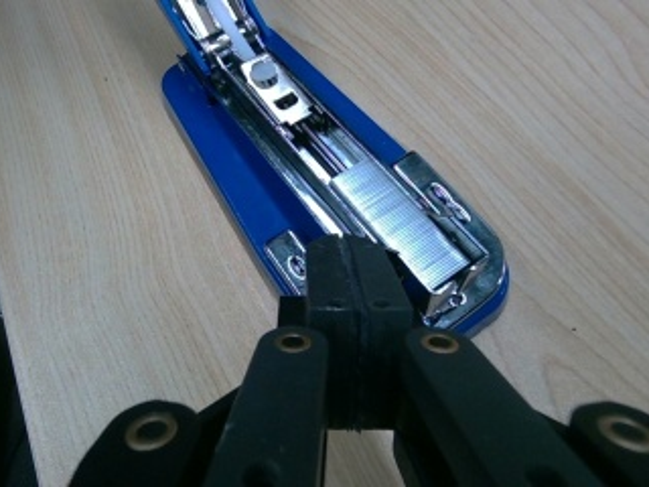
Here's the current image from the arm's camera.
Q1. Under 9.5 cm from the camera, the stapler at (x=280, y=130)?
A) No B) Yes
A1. A

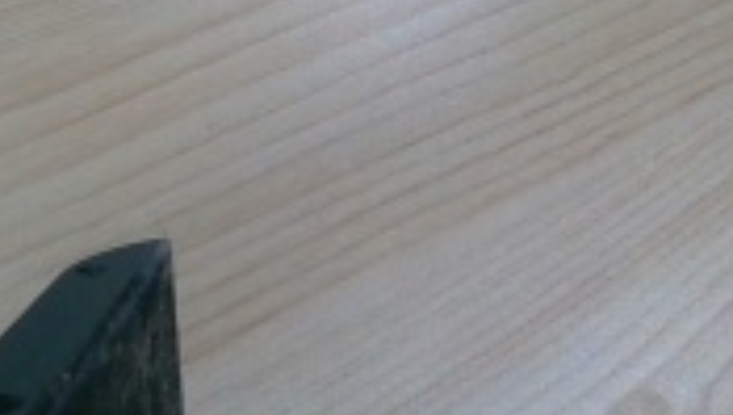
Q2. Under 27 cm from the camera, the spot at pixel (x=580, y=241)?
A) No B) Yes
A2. B

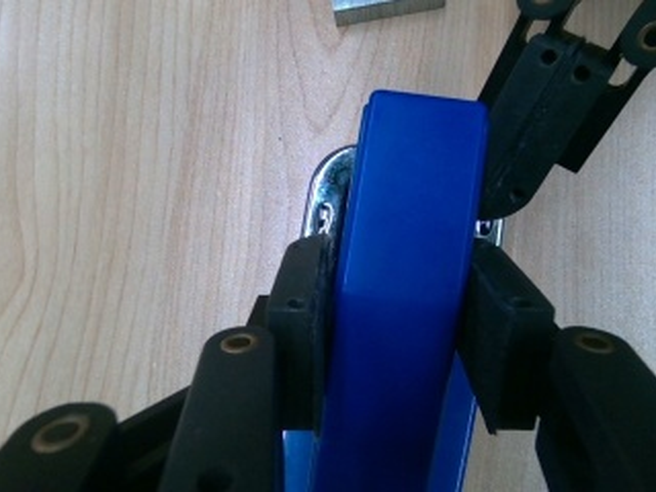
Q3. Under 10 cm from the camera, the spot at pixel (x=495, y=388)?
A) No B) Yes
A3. B

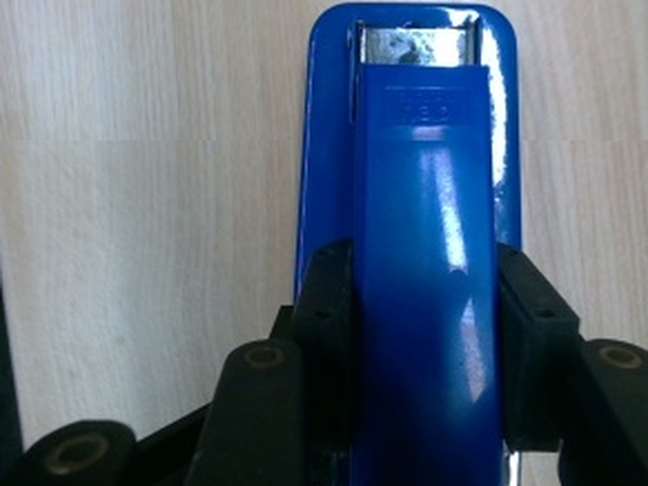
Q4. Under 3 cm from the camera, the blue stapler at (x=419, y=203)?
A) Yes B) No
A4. B

